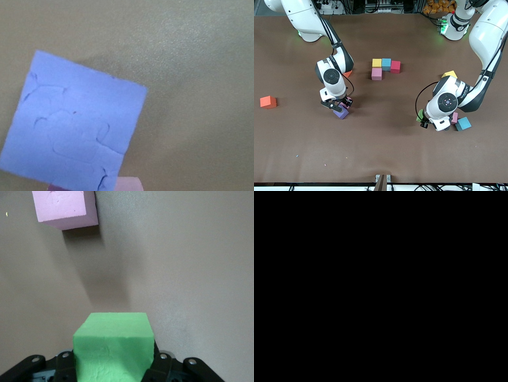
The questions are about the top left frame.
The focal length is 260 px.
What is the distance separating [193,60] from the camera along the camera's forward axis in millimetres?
196

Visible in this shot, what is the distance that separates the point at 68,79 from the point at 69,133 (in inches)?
1.05

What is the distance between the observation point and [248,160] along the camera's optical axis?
0.655 ft

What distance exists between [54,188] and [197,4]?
0.163m

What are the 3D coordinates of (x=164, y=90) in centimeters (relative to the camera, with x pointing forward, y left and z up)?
(19.2, -2.8, 0.3)

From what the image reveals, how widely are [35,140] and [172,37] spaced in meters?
0.124

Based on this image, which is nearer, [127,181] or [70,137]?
[70,137]

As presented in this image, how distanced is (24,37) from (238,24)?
158 millimetres

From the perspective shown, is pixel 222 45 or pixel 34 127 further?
pixel 222 45

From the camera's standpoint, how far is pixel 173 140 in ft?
0.630

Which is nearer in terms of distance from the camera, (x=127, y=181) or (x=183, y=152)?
(x=127, y=181)

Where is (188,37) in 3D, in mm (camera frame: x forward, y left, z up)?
(196, -45, 42)

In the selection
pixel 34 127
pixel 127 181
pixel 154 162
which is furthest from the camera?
pixel 154 162

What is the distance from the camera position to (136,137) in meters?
0.188

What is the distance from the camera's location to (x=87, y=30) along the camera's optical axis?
18.6 cm

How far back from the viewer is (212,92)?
197 mm

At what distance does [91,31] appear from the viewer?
0.611 feet

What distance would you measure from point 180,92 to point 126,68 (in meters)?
0.044

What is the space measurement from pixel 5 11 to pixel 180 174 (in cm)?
17.4

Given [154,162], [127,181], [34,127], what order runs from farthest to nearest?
1. [154,162]
2. [127,181]
3. [34,127]

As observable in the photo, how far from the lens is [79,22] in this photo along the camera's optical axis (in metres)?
0.185

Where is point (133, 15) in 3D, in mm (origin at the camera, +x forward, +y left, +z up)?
(191, -5, 58)

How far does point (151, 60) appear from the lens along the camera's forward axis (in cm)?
19.2
